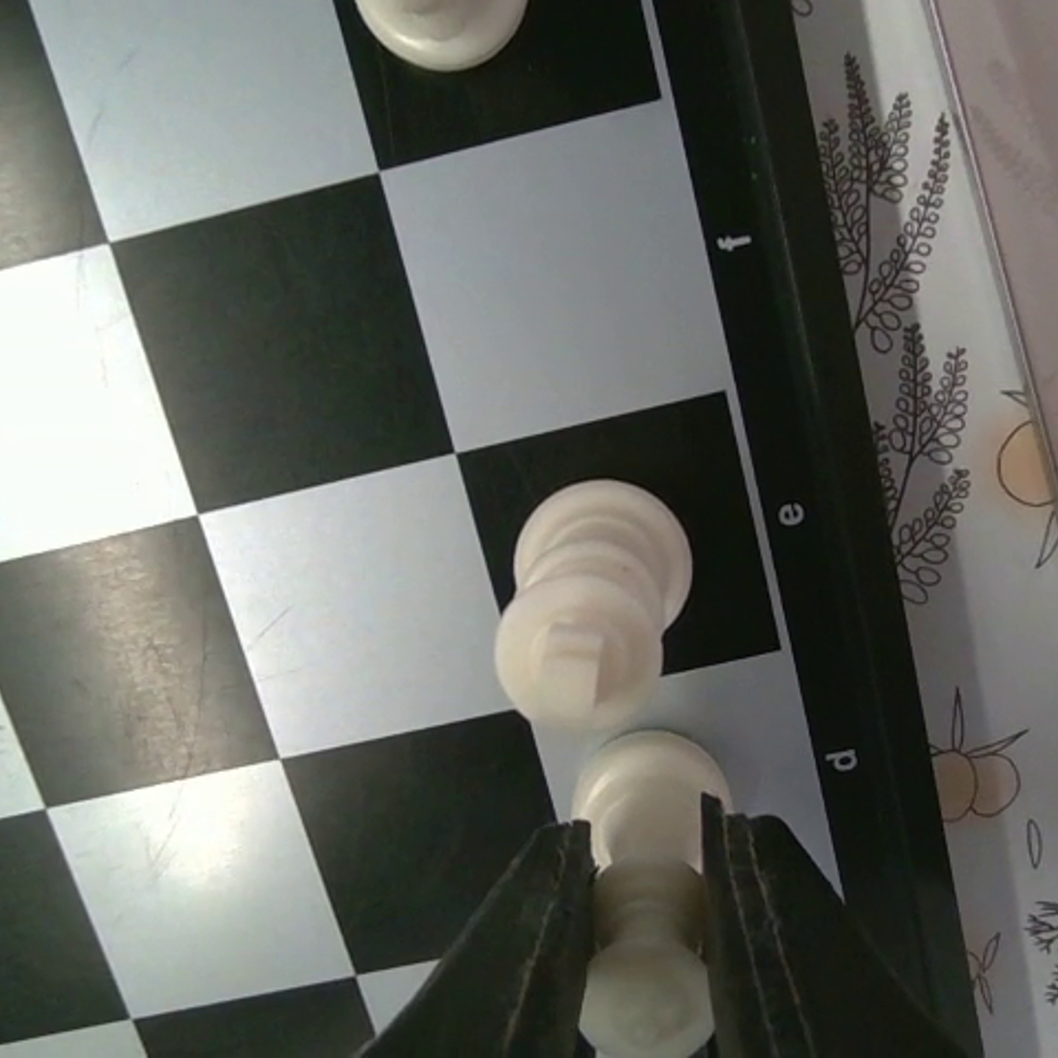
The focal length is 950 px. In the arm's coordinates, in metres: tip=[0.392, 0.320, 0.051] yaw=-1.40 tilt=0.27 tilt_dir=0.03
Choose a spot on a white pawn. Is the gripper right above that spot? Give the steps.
White pawn: pixel (651, 772)
Where the gripper would land: (664, 873)
Error right in the picture ≈ -0.001 m
Error up in the picture ≈ 0.003 m
Picture right, in the arm's axes = (cos(yaw), sin(yaw)) = (cos(-1.40), sin(-1.40)) = (0.170, -0.985)
Picture up, in the arm's axes = (-sin(yaw), cos(yaw)) = (0.985, 0.170)
Move = error right × picture right + error up × picture up = -0.001 × (0.170, -0.985) + 0.003 × (0.985, 0.170) = (0.003, 0.001) m
Goal = tip + move = (0.392, 0.320) + (0.003, 0.001) = (0.395, 0.321) m
Length of the move = √(0.003² + 0.001²) = 0.003 m
Lined up (within 0.02 m)? 0.003 < 0.02, so yes
